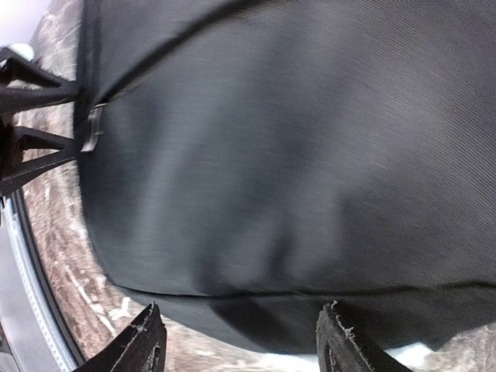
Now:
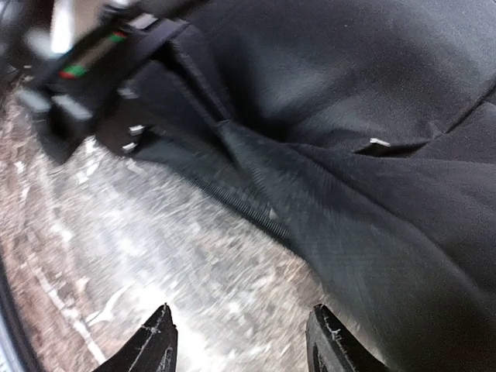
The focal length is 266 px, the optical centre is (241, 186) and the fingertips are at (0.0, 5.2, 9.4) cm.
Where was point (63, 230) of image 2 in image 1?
[79, 228]
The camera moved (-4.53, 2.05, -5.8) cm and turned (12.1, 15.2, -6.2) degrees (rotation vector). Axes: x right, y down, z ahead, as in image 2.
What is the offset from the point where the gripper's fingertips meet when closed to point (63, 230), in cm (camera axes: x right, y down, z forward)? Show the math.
Match in image 1: (79, 228)
Lens distortion: large, but it mostly cancels out here
Corrected for the turn = (79, 228) rotated by (-12.1, -15.2, 6.2) degrees = (-64, 279)
Disparity in x = -64 − 63 = -127 px
Pixels from centre = -64 − 241 = -305 px
Depth = (focal length × move right − pixels from centre × move ahead) / disparity = (266 × (-4.53) − (-305) × (-5.8)) / (-127) = (-1204.98 − 1769) / (-127) = -2973.98 / (-127) = 23.4 cm
Right of the camera ≈ -18.7 cm
Down from the camera ≈ 4.7 cm
Offset = (right, down, depth) − fingertips = (-18.7, 4.7, 23.4) − (0.0, 5.2, 9.4) = (-18.7, -0.5, 14.0) cm
Between the fingers? no
